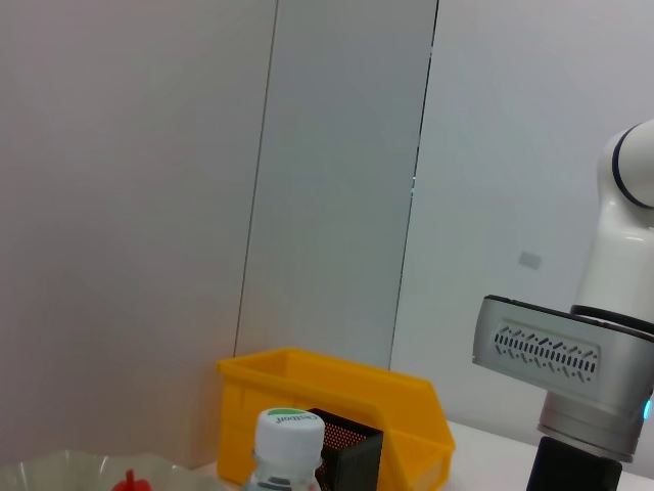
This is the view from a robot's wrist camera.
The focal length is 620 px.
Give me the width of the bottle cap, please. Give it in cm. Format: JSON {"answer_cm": 3.0}
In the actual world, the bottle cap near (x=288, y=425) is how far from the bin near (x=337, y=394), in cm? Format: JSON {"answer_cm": 29.1}
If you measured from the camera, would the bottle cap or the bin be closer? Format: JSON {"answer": "bottle cap"}
